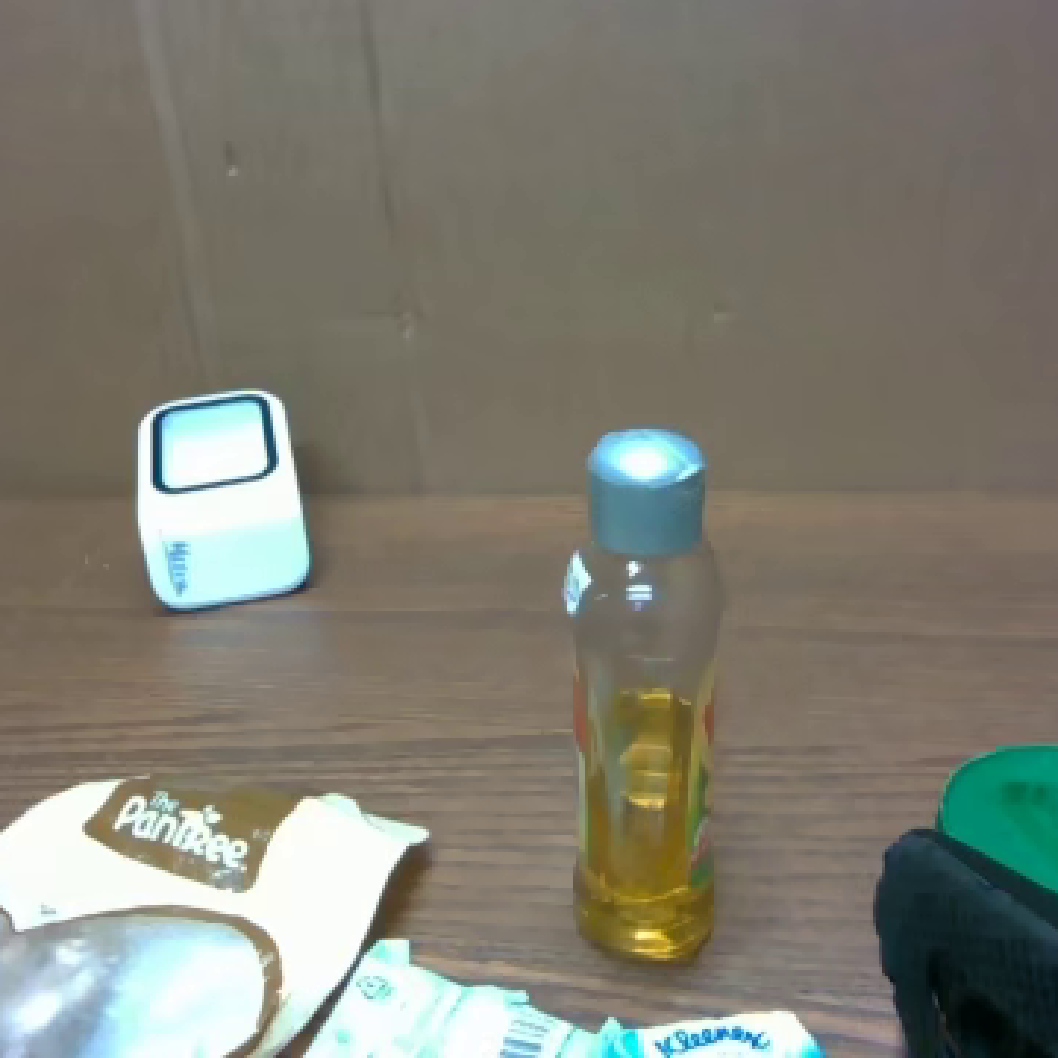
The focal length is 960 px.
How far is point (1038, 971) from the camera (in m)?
0.071
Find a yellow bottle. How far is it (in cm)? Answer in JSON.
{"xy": [645, 598], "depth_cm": 25.2}
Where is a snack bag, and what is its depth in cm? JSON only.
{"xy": [148, 927], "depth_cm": 30.5}
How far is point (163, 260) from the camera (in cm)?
63.5
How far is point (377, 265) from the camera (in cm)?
59.9
